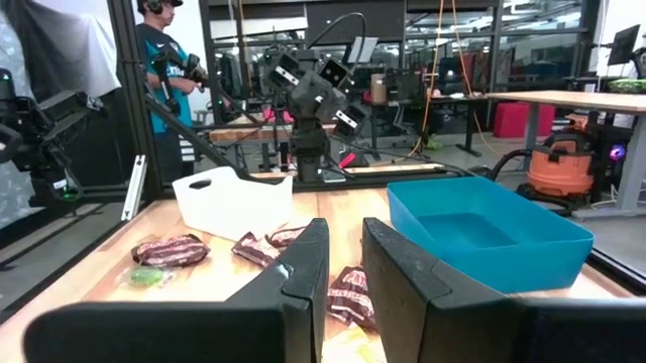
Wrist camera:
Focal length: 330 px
[request] What's the depth of point (107, 77) in this frame?
(A) 5.1 meters
(B) 1.4 meters
(C) 2.7 meters
[reply] C
[request] From where the camera stands, is point (93, 54) or point (79, 335) closer?
(A) point (79, 335)
(B) point (93, 54)
[reply] A
[request] Depth reading at point (218, 122)?
(A) 2.0 meters
(B) 0.9 meters
[reply] A
[request] Which is farther from the spot the photo was taken from, point (210, 138) or point (472, 58)?
(A) point (472, 58)
(B) point (210, 138)
[reply] A
[request] Measure how far point (93, 54) and point (79, 335) are from each other.
(A) 1.8 meters
(B) 3.4 meters
(C) 6.1 meters
(D) 1.0 meters
[reply] B
